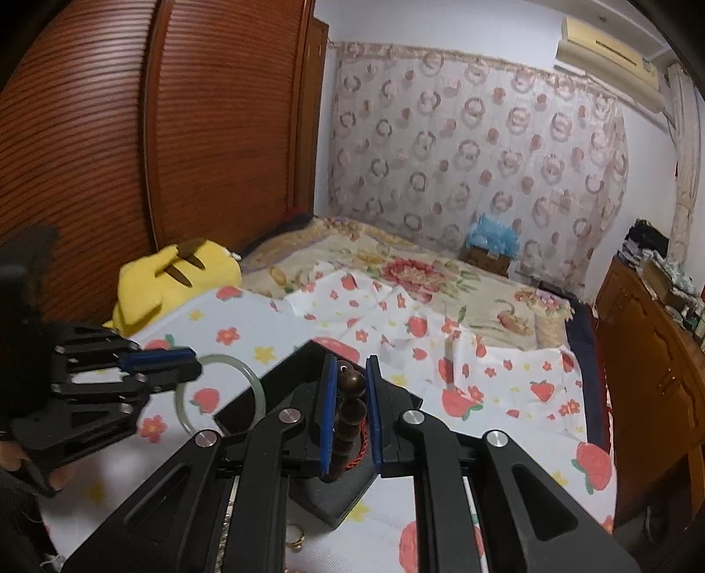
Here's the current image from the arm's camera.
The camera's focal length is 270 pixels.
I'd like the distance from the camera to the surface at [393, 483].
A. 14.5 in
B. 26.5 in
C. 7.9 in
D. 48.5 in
C.
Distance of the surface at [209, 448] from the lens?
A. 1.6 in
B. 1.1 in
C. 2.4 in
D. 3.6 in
C.
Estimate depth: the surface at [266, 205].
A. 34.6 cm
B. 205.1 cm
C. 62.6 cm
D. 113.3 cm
D.
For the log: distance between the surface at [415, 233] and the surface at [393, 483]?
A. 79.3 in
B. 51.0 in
A.
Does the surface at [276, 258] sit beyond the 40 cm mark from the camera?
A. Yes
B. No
A.
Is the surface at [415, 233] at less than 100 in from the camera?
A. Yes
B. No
A.
